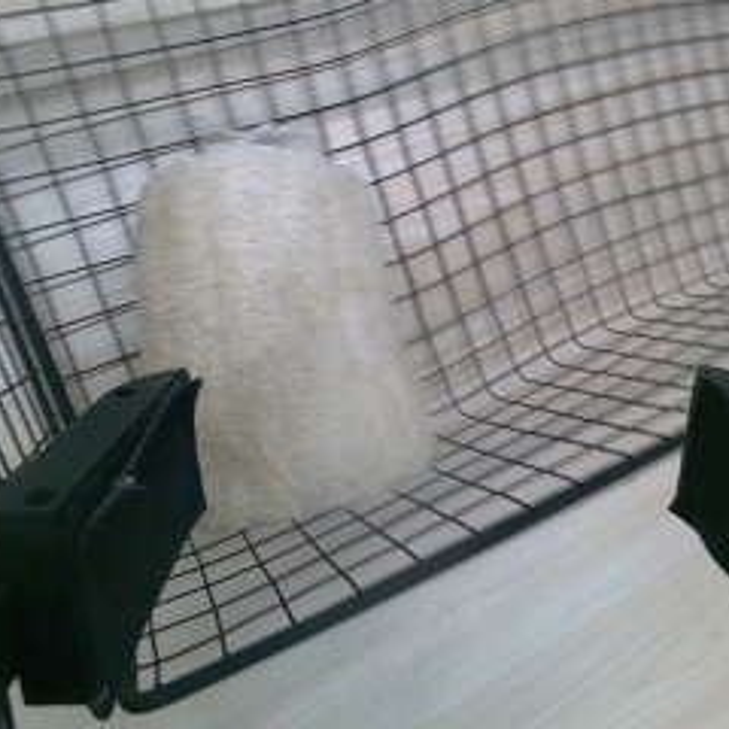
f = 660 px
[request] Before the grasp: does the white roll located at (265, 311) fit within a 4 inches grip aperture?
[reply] yes
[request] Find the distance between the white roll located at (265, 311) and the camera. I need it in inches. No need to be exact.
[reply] Maybe 5 inches.
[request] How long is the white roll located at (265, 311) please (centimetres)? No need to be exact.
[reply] About 8 centimetres, I think.
